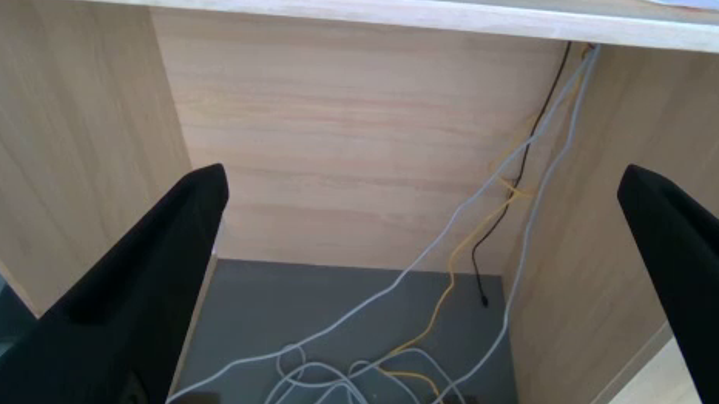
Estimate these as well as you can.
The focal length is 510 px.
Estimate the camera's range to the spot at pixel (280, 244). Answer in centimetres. 129.9 cm
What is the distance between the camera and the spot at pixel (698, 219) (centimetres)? 10.4 cm
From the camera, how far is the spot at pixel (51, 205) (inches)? 25.9 in
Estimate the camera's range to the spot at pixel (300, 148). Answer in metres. 1.070 m
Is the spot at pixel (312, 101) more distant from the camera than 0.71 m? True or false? True
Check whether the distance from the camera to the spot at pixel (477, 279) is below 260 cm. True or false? True
